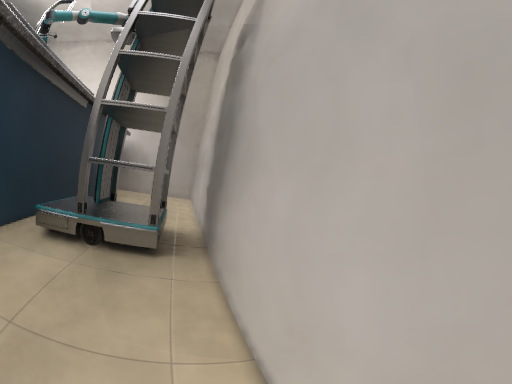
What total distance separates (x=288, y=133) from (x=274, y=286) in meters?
0.281

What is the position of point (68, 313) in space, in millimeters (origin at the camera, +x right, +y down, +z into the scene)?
(-457, 296, 316)

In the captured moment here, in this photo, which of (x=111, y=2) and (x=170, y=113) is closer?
(x=170, y=113)

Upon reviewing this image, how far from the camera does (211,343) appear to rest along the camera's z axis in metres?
0.400

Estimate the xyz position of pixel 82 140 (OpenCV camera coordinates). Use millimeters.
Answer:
(-1454, -432, 1343)

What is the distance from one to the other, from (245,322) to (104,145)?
108.5 cm

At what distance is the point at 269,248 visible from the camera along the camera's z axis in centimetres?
39.8

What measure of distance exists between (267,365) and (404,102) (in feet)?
1.520

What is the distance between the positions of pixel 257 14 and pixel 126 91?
0.892 m

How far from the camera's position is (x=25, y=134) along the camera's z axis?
0.618m

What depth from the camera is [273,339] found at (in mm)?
319

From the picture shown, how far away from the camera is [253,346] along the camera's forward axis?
0.388 meters

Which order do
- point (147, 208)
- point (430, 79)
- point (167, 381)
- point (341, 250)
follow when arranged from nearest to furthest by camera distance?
point (430, 79) → point (341, 250) → point (167, 381) → point (147, 208)

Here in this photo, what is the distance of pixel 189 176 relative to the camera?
3.370m

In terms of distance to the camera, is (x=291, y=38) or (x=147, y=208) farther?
(x=147, y=208)

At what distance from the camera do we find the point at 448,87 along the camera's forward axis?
0.362 feet

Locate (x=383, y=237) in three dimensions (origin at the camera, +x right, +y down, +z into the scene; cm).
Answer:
(11.8, 4.2, 17.1)

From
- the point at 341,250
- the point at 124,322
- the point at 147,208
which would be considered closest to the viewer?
the point at 341,250

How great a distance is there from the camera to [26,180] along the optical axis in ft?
2.261

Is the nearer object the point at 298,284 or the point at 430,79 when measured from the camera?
the point at 430,79

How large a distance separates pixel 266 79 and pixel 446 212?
57.3 centimetres

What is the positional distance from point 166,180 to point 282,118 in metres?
1.066

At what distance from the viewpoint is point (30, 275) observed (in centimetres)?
35.5
